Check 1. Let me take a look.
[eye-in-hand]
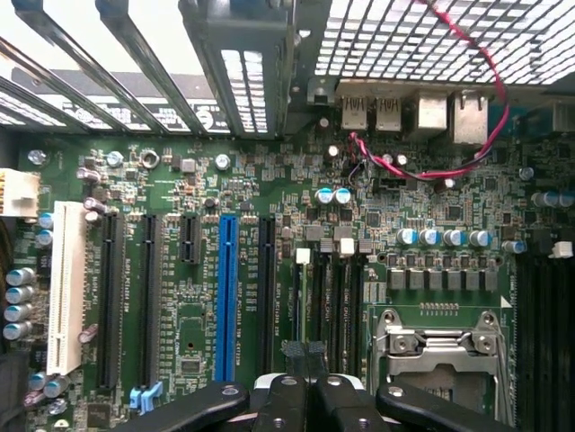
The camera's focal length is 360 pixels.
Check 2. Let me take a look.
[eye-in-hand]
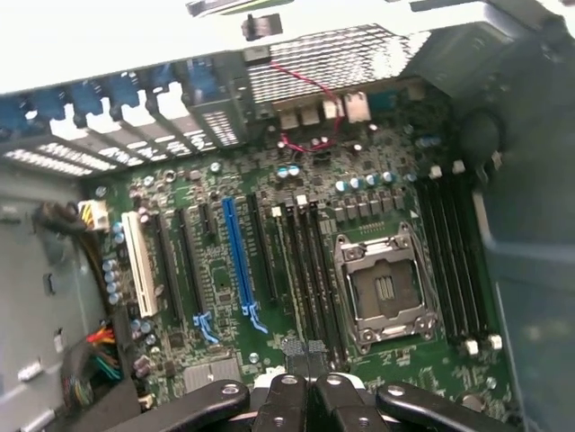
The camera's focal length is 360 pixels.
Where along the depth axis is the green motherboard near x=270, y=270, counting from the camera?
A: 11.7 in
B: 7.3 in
A
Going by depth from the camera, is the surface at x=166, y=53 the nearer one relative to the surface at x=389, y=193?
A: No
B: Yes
B
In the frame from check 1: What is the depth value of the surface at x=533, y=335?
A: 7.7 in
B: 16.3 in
A
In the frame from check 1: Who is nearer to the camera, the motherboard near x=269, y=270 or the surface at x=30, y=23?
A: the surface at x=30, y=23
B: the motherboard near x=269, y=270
A
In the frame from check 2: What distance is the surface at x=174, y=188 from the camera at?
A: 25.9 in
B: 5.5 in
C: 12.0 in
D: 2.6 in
C
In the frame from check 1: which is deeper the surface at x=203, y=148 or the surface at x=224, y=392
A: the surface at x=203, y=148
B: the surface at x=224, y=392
A
